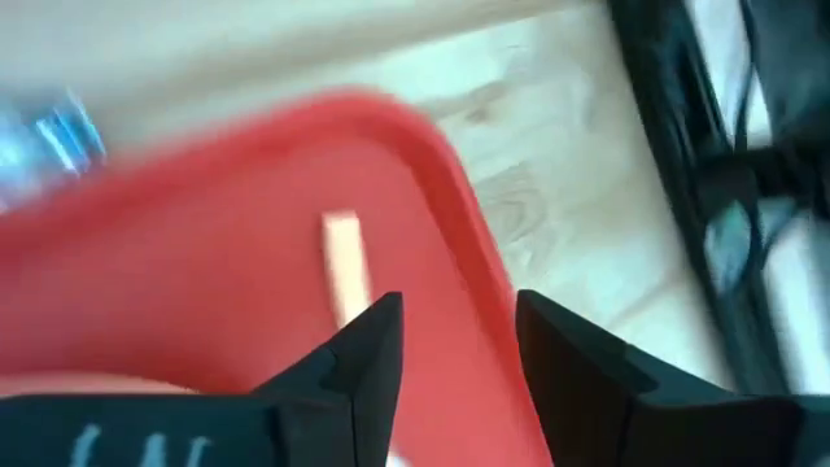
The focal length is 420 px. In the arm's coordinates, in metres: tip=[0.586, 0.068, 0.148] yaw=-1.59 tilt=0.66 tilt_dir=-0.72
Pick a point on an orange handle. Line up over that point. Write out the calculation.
Orange handle: at (344, 265)
Spot straight below the gripper: (327, 296)
Gap right in the picture ~ 0.009 m
Gap up in the picture ~ 0.016 m
Picture right, in the arm's axes = (cos(yaw), sin(yaw)) = (cos(-1.59), sin(-1.59)) = (-0.019, -1.000)
Picture up, in the arm's axes = (-sin(yaw), cos(yaw)) = (1.000, -0.019)
Move = gap right * picture right + gap up * picture up = 0.009 * (-0.019, -1.000) + 0.016 * (1.000, -0.019) = (0.016, -0.009) m
New position = tip + move = (0.586, 0.068) + (0.016, -0.009) = (0.602, 0.059) m
Length of the move = sqrt(0.016**2 + (-0.009)**2) = 0.018 m
Lined up already (within 0.02 m)? 0.018 < 0.02, so yes
